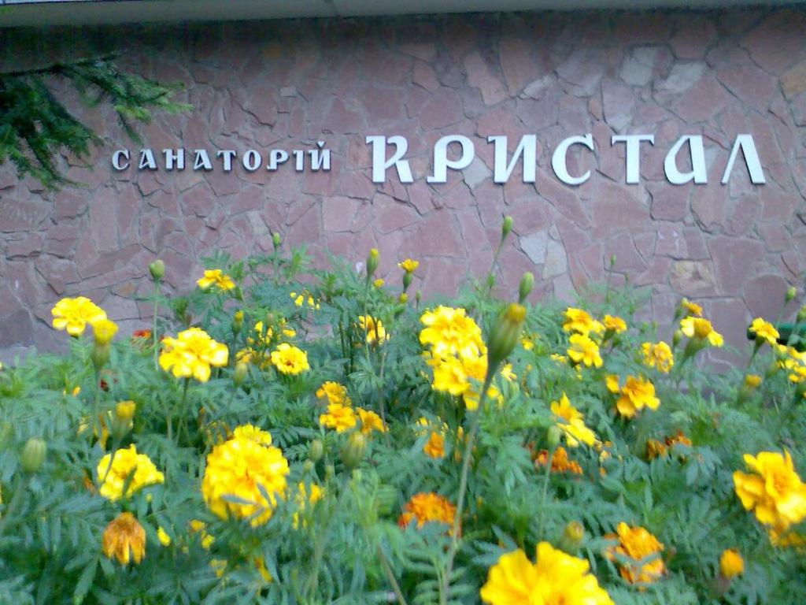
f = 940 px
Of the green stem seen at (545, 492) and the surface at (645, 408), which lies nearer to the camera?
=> the green stem seen at (545, 492)
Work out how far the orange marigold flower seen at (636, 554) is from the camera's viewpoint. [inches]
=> approx. 22.6 inches
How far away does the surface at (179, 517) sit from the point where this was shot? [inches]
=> approx. 21.6 inches
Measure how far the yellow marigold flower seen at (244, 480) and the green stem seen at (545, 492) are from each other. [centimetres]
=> approx. 18.1 centimetres
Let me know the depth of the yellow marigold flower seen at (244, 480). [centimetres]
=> approx. 52.1 centimetres
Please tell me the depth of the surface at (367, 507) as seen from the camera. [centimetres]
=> approx. 52.2 centimetres
